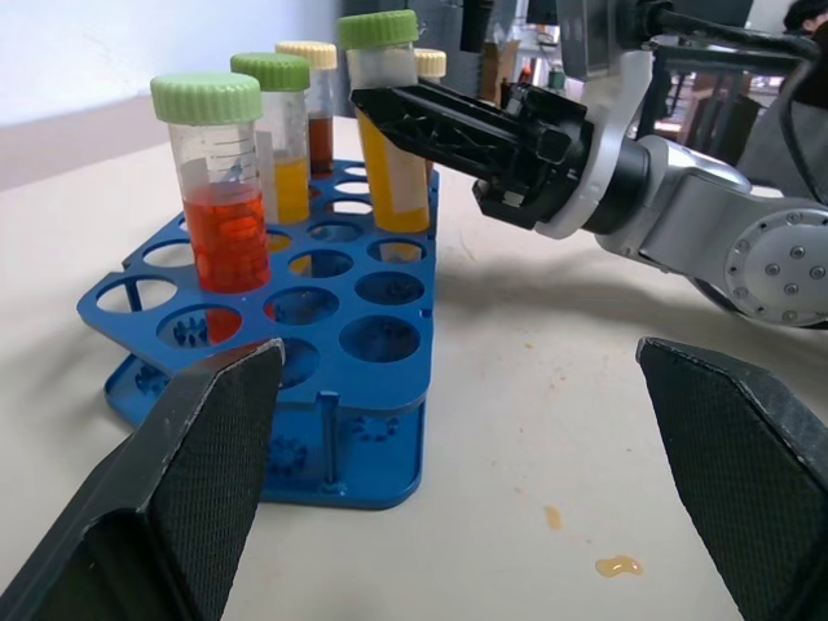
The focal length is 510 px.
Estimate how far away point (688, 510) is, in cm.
8.5
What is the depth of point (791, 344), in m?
0.275
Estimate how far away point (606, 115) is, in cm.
22.5
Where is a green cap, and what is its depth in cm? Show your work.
Location: (392, 26)
Opposite edges: (340, 34), (417, 24)
Size in pixels = √((417 − 340)² + (34 − 24)²) = 78 px
True size ≈ 3.3 cm
Depth = focal length × true size / size in pixels = 510 × 3.3 / 78 = 21.6 cm
